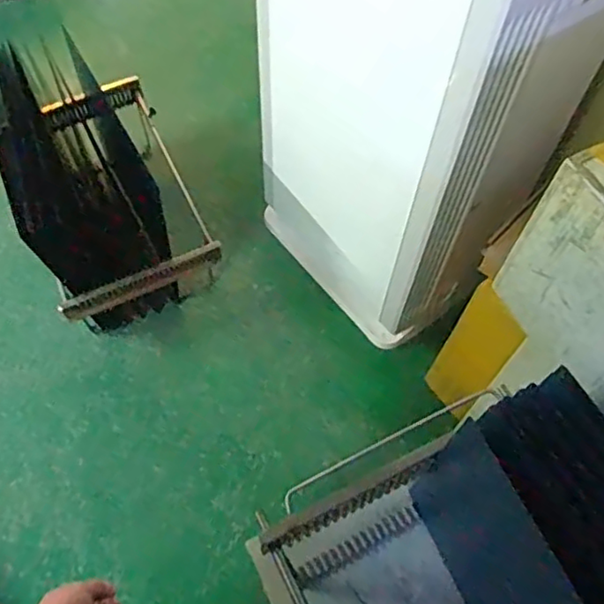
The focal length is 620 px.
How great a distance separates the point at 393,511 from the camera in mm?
1045

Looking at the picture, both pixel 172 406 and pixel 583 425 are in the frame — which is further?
pixel 172 406

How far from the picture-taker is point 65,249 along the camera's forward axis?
148.7 centimetres

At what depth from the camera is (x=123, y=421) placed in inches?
65.17

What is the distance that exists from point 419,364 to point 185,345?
2.201 feet

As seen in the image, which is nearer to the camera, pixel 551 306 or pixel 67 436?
pixel 551 306

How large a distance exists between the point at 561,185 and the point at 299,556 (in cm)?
69.3

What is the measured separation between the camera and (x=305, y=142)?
1.46 metres

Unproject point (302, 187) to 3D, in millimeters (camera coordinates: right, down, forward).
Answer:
(-1, -285, 1546)

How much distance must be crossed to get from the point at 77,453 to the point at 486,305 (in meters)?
1.12

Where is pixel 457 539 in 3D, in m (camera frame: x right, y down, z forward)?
(0.249, 0.382, 1.022)

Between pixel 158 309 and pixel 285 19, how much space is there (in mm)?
895

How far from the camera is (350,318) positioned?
183.9 centimetres

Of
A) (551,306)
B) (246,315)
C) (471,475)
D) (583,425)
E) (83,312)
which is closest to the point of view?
(583,425)

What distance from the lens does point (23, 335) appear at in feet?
5.88

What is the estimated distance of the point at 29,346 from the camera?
177.2 centimetres

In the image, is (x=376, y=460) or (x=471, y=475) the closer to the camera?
(x=376, y=460)

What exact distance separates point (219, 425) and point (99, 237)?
1.946ft

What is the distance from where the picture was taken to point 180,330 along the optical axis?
1.80 metres

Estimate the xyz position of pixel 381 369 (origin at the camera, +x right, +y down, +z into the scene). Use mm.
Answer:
(224, 190, 1788)

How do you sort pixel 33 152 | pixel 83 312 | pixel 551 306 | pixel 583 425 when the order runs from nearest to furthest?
pixel 583 425 → pixel 551 306 → pixel 33 152 → pixel 83 312

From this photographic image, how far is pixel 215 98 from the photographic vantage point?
87.58 inches

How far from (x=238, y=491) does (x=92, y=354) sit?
56.8 centimetres
